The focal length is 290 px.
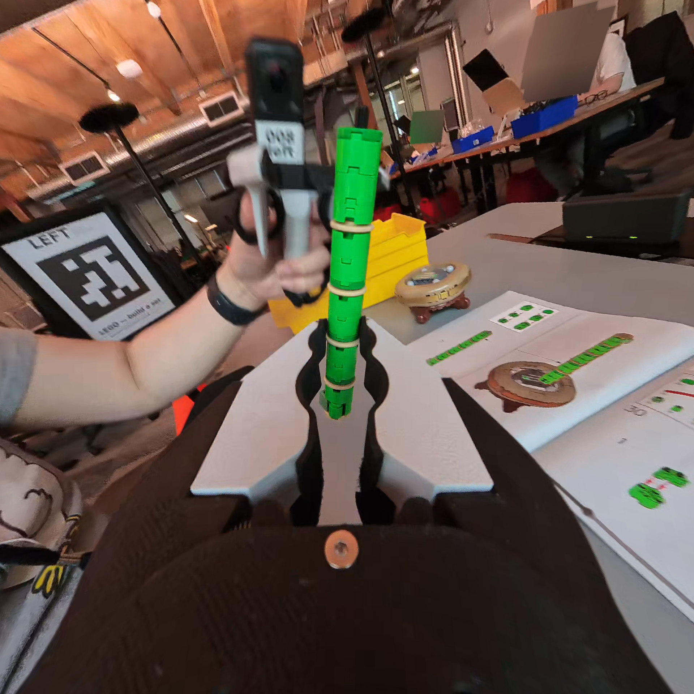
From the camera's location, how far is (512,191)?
292.5 centimetres

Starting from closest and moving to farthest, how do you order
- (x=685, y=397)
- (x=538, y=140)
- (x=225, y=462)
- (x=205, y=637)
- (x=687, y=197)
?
(x=205, y=637) < (x=225, y=462) < (x=685, y=397) < (x=687, y=197) < (x=538, y=140)

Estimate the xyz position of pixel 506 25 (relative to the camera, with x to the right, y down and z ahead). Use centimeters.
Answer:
(257.3, -517.9, 469.5)

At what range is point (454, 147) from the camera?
2606mm

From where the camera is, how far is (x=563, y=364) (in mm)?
244

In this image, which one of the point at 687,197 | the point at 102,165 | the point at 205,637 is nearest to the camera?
the point at 205,637

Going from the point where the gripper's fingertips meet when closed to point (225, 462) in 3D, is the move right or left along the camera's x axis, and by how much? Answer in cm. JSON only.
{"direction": "left", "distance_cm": 2.7}

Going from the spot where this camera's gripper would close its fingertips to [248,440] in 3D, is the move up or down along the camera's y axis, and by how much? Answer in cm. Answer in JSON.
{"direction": "down", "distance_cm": 3.7}

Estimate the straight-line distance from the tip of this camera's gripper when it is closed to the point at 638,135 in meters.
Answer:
3.098

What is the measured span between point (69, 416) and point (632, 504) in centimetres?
49.1

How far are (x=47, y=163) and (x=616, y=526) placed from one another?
7431 millimetres

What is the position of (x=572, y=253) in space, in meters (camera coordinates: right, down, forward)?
(0.318, -0.132, 0.411)

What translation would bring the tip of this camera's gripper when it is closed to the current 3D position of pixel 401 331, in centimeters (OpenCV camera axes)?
(7.8, -0.8, 25.7)

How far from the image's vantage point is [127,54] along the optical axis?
3.696 metres

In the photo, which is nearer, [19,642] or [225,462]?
[225,462]

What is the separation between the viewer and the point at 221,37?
13.056ft

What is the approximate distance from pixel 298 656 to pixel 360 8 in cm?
712.8

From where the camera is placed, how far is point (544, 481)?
0.065 metres

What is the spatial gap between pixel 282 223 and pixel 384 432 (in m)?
0.231

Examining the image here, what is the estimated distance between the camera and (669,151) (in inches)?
105.44

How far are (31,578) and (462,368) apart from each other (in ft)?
1.309

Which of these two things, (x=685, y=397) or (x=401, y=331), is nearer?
(x=685, y=397)

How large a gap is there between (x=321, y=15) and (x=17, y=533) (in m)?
7.292

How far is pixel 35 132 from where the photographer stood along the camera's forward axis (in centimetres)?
433.5

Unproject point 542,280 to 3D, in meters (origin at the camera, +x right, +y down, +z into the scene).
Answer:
(0.256, -0.087, 0.381)

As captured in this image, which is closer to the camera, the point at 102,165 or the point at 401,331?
the point at 401,331

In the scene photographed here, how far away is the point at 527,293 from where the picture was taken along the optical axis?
37.0 centimetres
